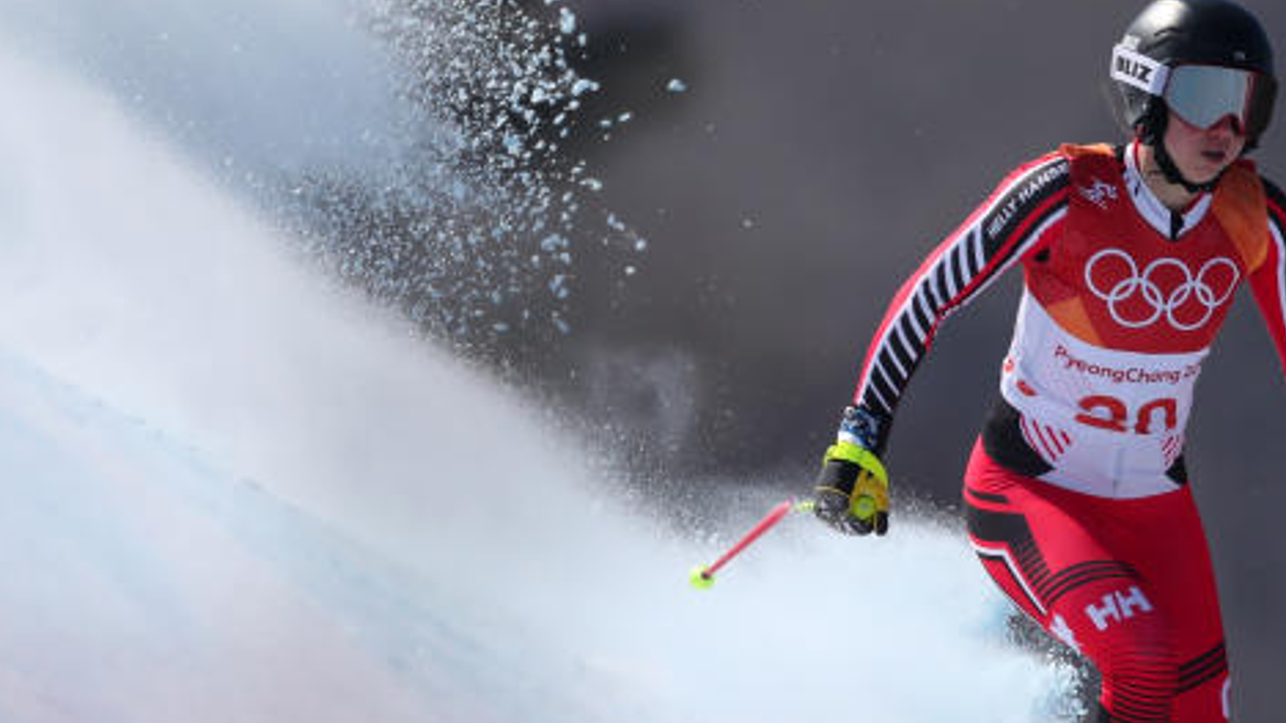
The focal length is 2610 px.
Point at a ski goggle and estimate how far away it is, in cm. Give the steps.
Location: (1202, 89)
Edge pixels: (1114, 67), (1276, 108)
Apparent span = √((1276 − 1114)² + (108 − 67)²) = 167 px
Physical span ≈ 26.2 cm
Depth = focal length × physical span ÷ apparent span = 2610 × 26.2 ÷ 167 = 409.5 cm
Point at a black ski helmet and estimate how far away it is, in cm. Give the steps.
Location: (1180, 48)
Edge pixels: (1106, 86), (1268, 39)
Apparent span = √((1268 − 1106)² + (86 − 39)²) = 169 px
Physical span ≈ 26.6 cm
Depth = focal length × physical span ÷ apparent span = 2610 × 26.6 ÷ 169 = 410.8 cm
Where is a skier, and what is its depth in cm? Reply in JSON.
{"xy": [1127, 471], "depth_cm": 441.0}
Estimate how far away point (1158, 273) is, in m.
4.253
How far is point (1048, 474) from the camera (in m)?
4.493
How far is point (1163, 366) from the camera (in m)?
4.324
